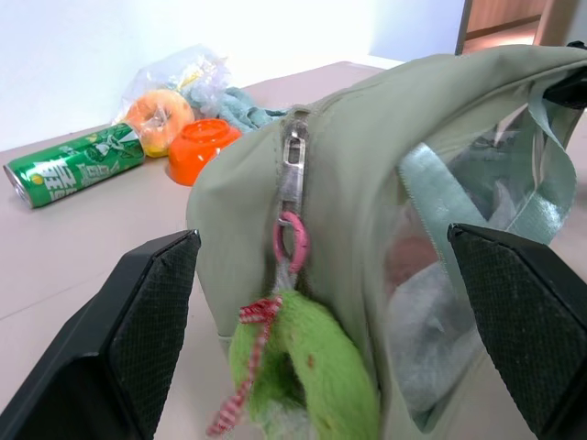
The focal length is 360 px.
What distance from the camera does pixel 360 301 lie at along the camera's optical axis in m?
0.12

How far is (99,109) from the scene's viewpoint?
0.58m

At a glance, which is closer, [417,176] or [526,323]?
[526,323]

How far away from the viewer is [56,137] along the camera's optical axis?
56.1cm

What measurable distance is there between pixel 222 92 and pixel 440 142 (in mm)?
429

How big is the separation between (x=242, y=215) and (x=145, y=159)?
1.328 ft

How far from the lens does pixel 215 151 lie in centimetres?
41.8

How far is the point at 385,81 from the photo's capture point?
140mm

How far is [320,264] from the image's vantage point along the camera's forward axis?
4.88 inches

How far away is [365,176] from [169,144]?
39.6 centimetres

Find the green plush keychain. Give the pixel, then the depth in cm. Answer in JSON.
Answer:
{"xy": [303, 370], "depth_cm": 11.1}

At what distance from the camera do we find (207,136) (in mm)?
420

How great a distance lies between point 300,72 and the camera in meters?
0.81

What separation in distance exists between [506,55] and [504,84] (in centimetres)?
1.2

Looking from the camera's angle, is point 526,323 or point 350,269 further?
point 350,269

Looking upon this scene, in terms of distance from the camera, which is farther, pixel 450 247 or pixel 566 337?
pixel 450 247

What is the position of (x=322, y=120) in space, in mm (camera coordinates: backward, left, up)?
(-127, -10, 35)

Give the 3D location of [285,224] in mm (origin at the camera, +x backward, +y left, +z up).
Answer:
(-123, 3, -1)
